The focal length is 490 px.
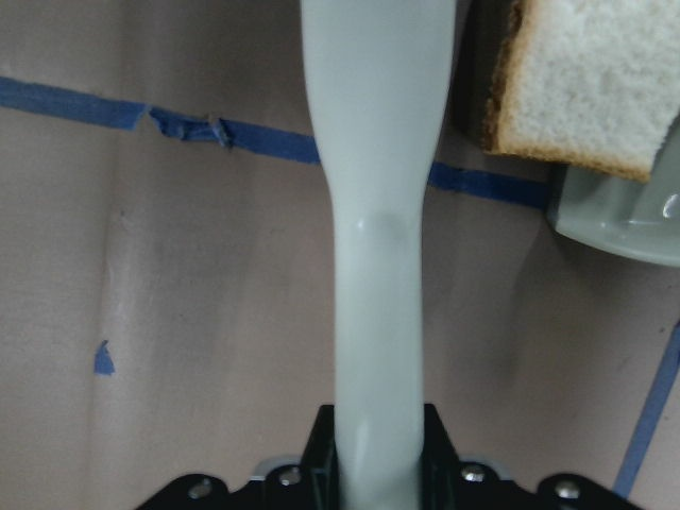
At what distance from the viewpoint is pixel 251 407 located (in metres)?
0.21

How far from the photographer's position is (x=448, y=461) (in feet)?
0.40

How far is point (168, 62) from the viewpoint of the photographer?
17.6 centimetres

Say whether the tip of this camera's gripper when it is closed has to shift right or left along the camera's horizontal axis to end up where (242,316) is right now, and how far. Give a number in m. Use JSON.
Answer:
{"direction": "left", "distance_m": 0.053}

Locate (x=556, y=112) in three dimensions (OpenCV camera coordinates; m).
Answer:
(0.067, -0.046, 0.155)

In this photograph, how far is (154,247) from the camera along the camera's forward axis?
0.19 m

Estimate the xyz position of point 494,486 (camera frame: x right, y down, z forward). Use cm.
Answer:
(3.4, 5.1, 10.9)

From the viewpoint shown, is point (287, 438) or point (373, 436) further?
point (287, 438)

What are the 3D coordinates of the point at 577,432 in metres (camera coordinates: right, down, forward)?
(0.108, 0.081, 0.226)

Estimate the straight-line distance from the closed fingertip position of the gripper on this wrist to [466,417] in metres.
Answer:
0.07

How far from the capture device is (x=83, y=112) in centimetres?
17.8

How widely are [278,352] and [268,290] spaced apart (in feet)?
0.09

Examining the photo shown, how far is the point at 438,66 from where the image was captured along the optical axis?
0.459ft

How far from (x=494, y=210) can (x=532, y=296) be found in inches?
1.64

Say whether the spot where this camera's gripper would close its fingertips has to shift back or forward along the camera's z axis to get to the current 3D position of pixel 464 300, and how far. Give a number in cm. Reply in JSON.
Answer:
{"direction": "forward", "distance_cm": 4.7}

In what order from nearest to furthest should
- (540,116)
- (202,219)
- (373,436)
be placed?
(373,436), (540,116), (202,219)

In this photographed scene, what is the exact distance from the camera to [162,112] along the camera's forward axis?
18.0 cm

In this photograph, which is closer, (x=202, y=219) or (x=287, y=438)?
(x=202, y=219)

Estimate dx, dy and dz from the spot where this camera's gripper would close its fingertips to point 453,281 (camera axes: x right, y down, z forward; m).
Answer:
(0.033, -0.048, 0.044)

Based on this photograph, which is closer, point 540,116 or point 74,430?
point 540,116

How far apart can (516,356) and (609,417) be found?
5.7 centimetres

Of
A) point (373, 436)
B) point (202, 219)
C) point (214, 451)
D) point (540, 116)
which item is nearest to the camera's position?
point (373, 436)

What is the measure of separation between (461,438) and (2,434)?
0.20m

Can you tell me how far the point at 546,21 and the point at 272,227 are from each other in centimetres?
11.6

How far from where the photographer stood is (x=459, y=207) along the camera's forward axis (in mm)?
197

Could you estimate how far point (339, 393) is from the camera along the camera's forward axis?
14.0 centimetres
